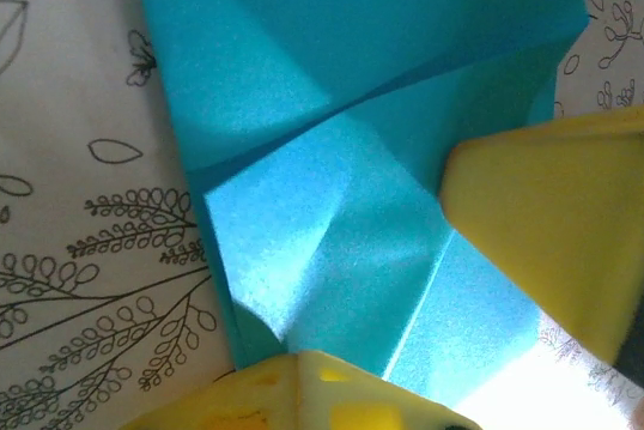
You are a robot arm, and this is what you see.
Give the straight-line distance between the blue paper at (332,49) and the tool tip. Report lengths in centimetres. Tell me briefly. The fingertips are 6.3 cm from the blue paper at (332,49).
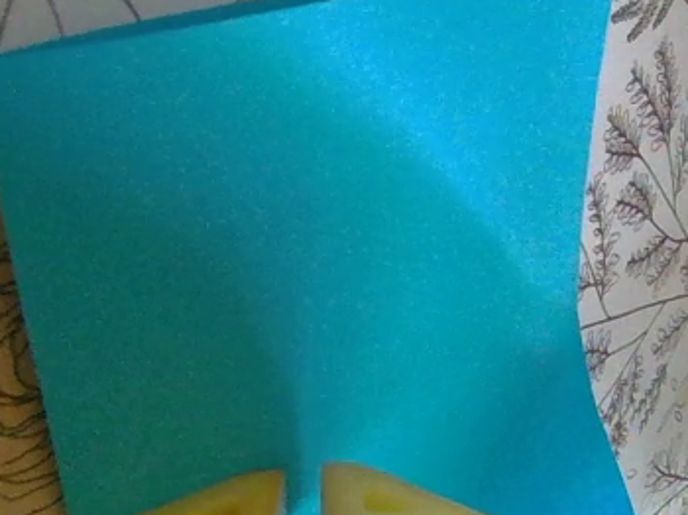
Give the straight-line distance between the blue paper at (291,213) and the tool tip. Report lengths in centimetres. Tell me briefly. The fingertips are 3.7 cm from the blue paper.
